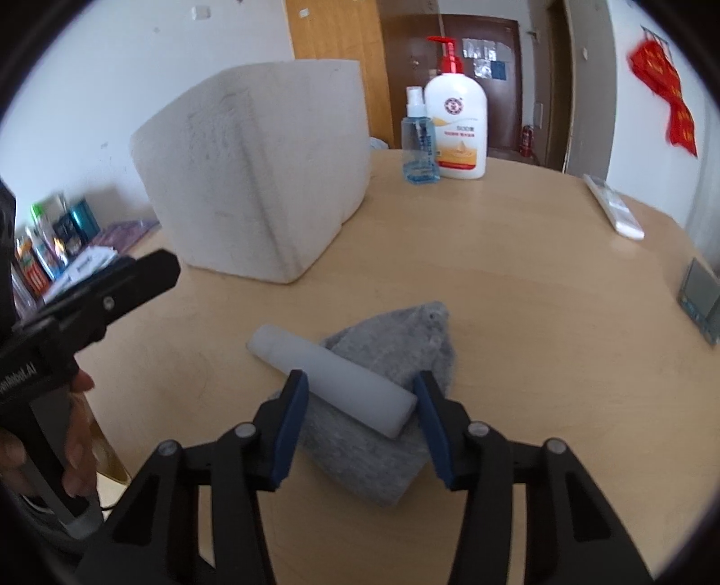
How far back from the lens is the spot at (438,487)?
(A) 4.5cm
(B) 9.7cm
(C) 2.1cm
B
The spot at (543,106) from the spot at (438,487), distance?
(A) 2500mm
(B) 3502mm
B
